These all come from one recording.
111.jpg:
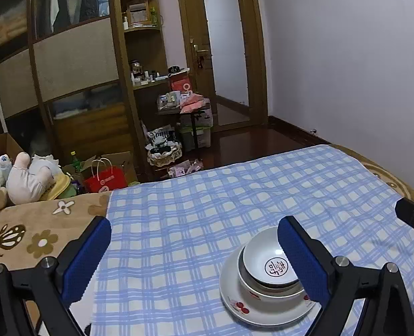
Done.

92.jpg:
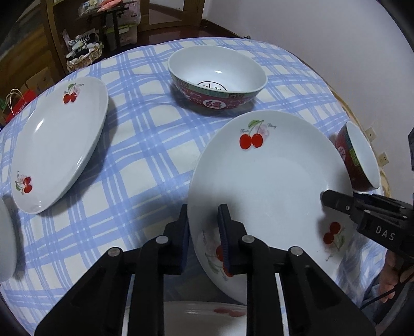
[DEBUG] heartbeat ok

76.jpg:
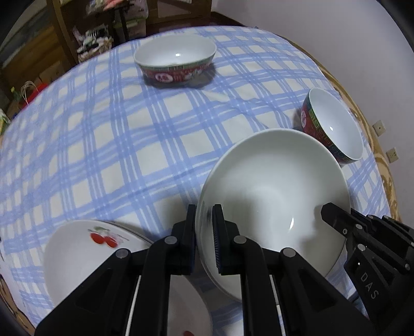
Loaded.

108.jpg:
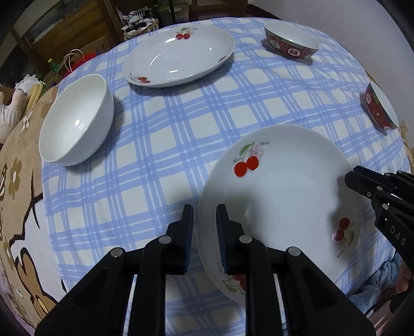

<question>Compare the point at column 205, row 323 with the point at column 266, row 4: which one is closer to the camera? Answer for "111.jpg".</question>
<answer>the point at column 205, row 323</answer>
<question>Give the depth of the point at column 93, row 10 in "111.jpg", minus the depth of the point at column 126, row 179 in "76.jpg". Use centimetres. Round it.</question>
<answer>83 cm</answer>
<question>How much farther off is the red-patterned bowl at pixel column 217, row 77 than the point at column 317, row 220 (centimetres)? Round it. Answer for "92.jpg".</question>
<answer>about 6 cm</answer>
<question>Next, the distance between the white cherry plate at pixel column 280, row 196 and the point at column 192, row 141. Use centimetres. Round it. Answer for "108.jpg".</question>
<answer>about 11 cm</answer>
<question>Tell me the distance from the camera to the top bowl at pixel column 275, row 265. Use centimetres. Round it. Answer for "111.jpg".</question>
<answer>about 31 cm</answer>
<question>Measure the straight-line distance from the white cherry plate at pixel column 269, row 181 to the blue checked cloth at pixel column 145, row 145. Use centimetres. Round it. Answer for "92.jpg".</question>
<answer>about 13 cm</answer>
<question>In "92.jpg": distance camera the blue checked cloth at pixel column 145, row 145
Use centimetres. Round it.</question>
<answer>about 15 cm</answer>
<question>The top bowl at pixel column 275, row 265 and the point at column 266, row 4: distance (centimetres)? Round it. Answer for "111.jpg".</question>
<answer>about 248 cm</answer>
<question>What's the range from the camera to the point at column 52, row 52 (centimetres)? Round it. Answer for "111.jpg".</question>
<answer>about 99 cm</answer>
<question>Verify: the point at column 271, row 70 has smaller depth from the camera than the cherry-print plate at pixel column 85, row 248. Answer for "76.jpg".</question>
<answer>no</answer>
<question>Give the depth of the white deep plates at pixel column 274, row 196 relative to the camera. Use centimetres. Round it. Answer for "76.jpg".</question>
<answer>about 15 cm</answer>
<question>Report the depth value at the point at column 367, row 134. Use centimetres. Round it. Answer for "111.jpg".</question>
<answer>about 117 cm</answer>
